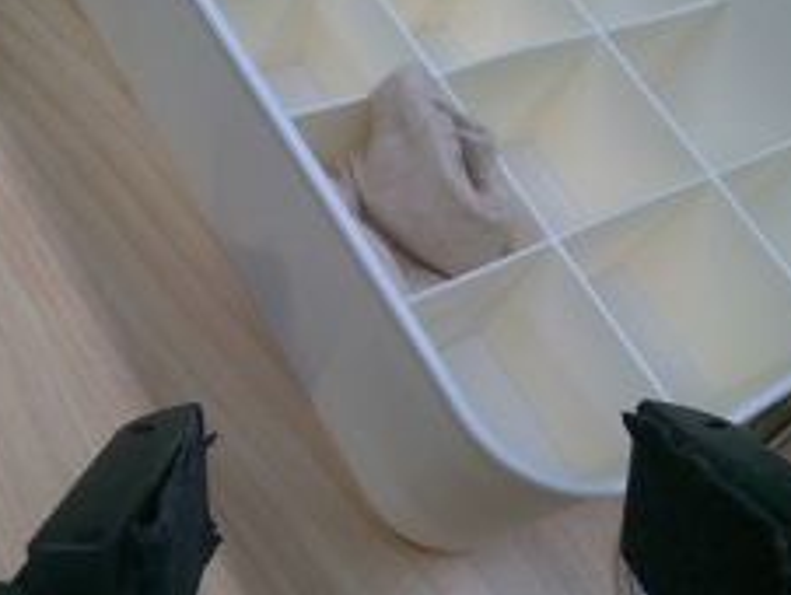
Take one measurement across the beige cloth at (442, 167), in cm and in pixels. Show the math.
Physical size ≈ 3.8 cm
Endpoints: (379, 231), (483, 127)
Size in pixels = √((483 − 379)² + (231 − 127)²) = 147 px
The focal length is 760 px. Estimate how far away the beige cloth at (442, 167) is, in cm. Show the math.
Depth = focal length × physical size ÷ size in pixels = 760 × 3.8 ÷ 147 = 19.6 cm
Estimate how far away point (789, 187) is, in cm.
25.6
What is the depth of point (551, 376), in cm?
21.0
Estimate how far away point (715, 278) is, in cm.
22.8
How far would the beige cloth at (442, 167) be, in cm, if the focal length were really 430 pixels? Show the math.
Depth = focal length × physical size ÷ size in pixels = 430 × 3.8 ÷ 147 = 11.1 cm
